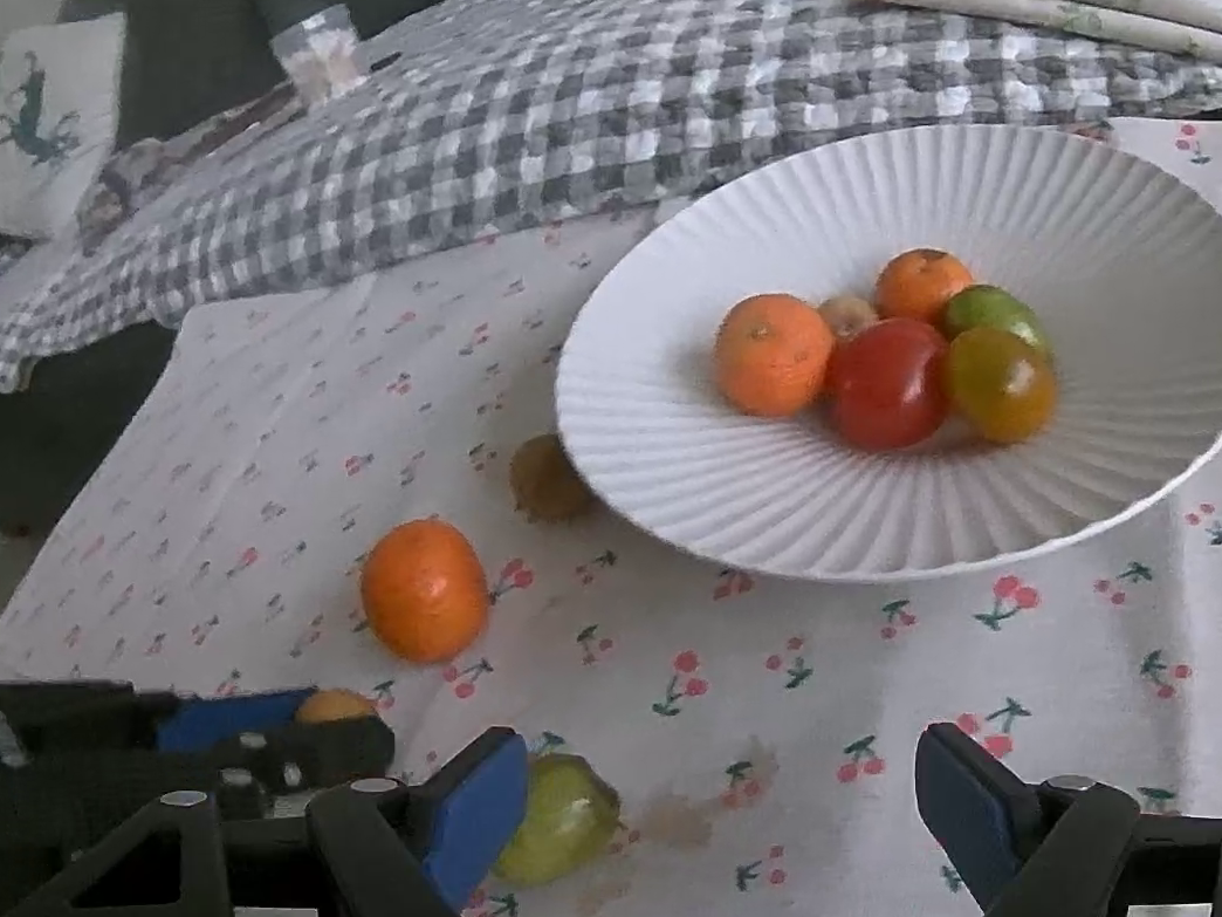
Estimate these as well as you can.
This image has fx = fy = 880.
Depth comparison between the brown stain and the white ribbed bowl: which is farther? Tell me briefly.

The white ribbed bowl lies farther out.

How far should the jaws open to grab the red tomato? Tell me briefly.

The red tomato: about 3.4 cm.

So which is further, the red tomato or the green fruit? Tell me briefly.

The more distant is the red tomato.

